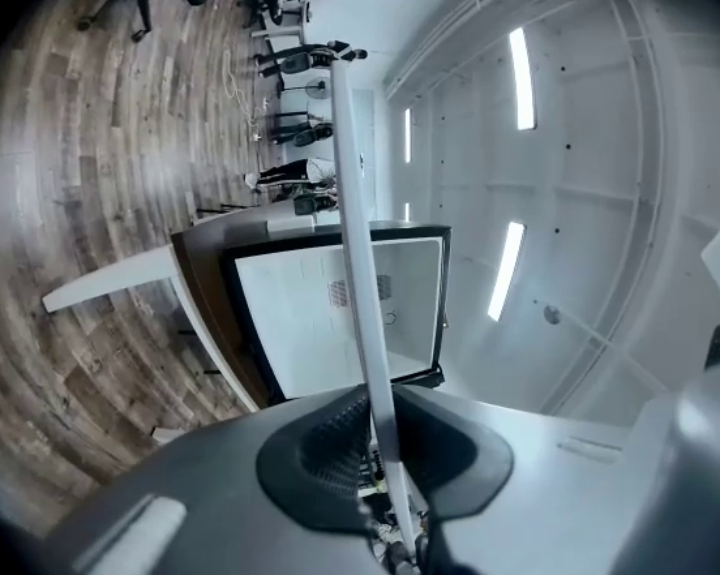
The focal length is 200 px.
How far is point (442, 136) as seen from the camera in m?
2.945

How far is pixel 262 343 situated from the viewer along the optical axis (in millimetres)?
392

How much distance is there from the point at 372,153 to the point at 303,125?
1.517 meters

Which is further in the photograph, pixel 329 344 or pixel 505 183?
pixel 505 183

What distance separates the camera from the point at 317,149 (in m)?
3.609

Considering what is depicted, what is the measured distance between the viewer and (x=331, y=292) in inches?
22.80

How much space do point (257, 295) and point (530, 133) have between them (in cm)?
314.4

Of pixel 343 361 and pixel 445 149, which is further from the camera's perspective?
pixel 445 149

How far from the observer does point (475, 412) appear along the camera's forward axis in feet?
0.195

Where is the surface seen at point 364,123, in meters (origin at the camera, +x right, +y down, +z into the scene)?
(0.032, -3.516, 3.502)

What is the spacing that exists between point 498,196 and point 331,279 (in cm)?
284.9

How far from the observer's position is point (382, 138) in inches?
145.42

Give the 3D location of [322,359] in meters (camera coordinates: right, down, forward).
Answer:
(-0.112, 0.212, 0.561)

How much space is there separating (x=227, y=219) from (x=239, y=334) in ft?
0.819

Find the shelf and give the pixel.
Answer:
(358, 223)

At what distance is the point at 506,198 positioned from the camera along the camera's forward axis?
2084mm

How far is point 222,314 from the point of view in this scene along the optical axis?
33.4 cm
